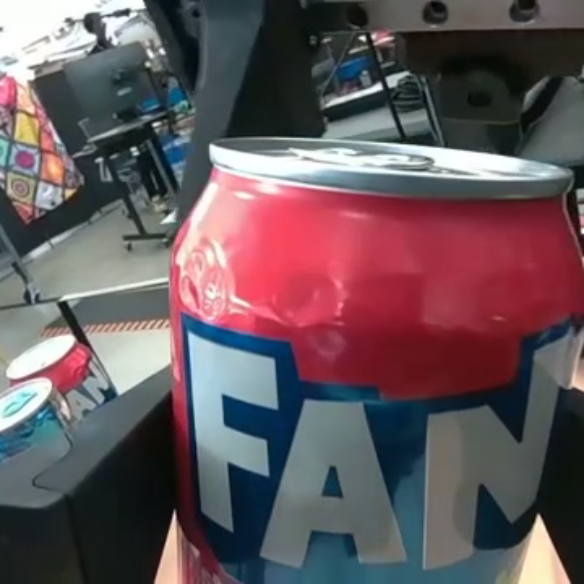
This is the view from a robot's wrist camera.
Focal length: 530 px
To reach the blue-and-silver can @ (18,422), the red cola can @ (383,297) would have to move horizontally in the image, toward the left.
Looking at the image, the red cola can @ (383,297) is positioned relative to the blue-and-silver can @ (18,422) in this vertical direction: up.
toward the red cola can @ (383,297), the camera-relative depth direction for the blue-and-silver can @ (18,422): closer
